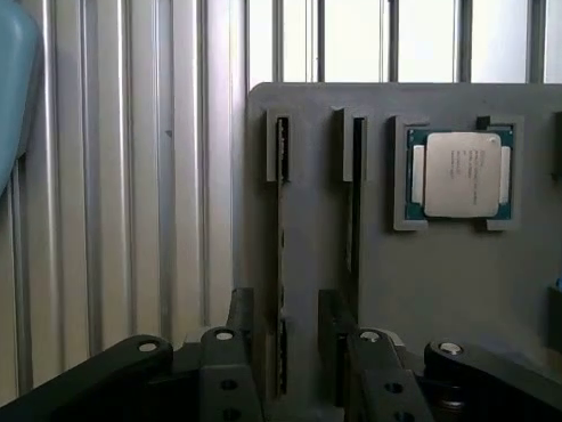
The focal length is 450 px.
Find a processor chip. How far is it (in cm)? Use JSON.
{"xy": [462, 183], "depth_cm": 22.0}
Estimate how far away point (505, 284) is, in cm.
23.7
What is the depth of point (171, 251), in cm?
24.6
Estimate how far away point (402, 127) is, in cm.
22.2
